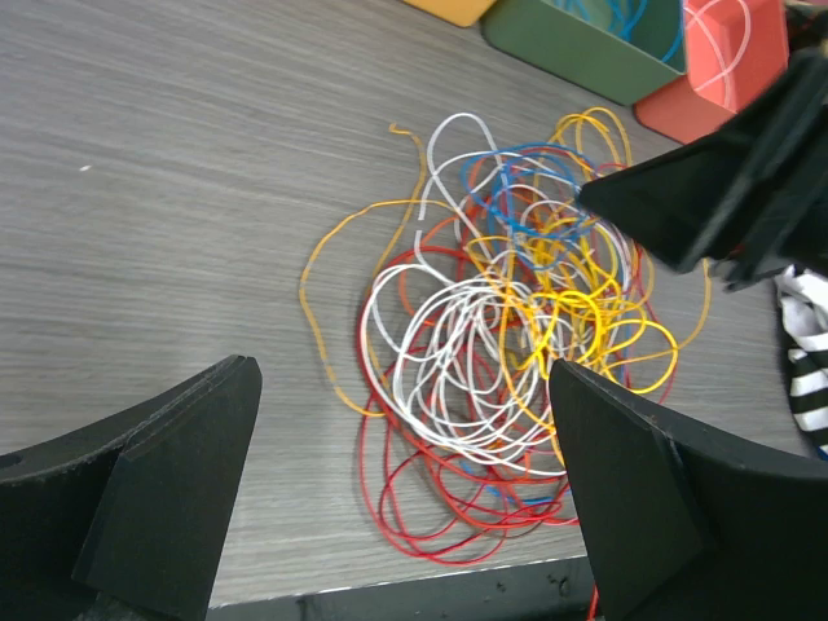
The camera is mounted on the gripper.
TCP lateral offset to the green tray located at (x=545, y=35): right by 4.2 inches
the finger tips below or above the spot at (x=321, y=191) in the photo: below
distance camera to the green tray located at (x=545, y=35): 15.5 inches
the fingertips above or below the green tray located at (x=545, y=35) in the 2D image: below
